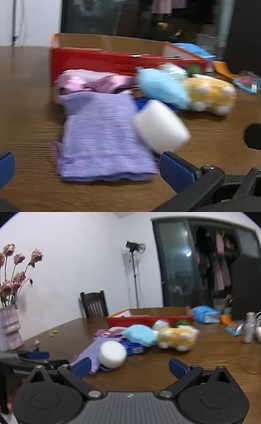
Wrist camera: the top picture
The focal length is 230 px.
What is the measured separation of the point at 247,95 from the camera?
1.766 ft

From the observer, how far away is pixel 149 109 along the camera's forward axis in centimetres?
24.7

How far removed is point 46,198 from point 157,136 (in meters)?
0.124

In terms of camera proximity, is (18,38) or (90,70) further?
(18,38)

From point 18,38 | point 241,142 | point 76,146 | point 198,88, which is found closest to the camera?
point 76,146

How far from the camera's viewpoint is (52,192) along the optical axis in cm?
17.8

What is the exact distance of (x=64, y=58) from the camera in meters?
0.386

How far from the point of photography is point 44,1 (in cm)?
171.1

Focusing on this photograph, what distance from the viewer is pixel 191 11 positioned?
130.37 inches

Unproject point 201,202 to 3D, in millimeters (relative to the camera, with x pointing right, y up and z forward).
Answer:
(27, -34, 77)

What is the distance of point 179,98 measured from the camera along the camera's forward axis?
0.319 m

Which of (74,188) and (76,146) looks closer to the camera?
(74,188)

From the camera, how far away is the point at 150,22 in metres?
3.551

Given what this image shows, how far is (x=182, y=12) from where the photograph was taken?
335.5 centimetres

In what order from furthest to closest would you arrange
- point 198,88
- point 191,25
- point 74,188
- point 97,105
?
point 191,25, point 198,88, point 97,105, point 74,188

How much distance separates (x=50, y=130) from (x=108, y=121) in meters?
0.075

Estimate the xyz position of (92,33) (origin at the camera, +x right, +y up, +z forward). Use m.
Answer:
(-0.347, 0.695, 2.113)

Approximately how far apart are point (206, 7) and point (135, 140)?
3599mm

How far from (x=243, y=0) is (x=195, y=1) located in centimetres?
290.6

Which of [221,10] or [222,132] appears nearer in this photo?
[222,132]

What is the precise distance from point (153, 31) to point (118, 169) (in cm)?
368.0

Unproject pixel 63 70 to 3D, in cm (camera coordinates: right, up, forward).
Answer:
(-11.7, 6.4, 39.5)

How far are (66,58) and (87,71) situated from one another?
0.046 metres
